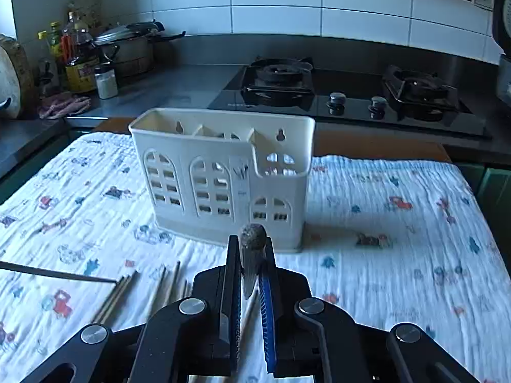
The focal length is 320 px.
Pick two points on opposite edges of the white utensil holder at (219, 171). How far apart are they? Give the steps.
Actual span ≈ 15.6 cm
Edge pixels: (210, 242), (223, 111)
Span in pixels = sqrt((223 - 210)^2 + (242 - 111)^2) = 132 px
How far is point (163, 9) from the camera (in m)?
1.117
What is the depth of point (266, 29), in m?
1.086
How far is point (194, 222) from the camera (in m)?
0.369
